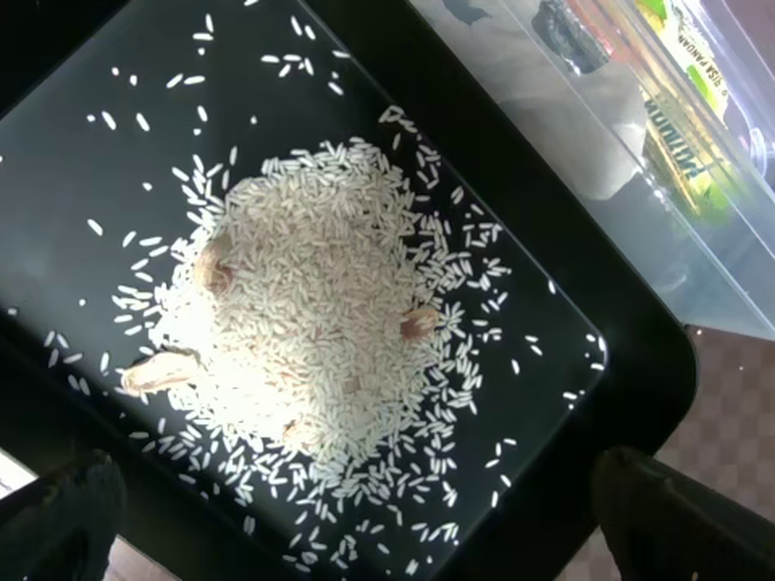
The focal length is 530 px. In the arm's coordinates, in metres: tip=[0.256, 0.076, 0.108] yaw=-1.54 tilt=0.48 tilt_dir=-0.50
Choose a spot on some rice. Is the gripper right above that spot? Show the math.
Rice: pixel (310, 315)
Going straight down, the gripper lands at: (277, 364)
Error right in the picture: about 0.013 m
Error up in the picture: about 0.020 m
Picture right, in the arm's axes = (cos(yaw), sin(yaw)) = (cos(-1.54), sin(-1.54)) = (0.031, -1.000)
Picture up, in the arm's axes = (-sin(yaw), cos(yaw)) = (1.000, 0.031)
Move = error right * picture right + error up * picture up = 0.013 * (0.031, -1.000) + 0.020 * (1.000, 0.031) = (0.020, -0.012) m
Target = tip + move = (0.256, 0.076) + (0.020, -0.012) = (0.276, 0.064) m
Distance to move = sqrt(0.020^2 + (-0.012)^2) = 0.023 m
Lined up (within 0.02 m)? 0.023 >= 0.02, so no
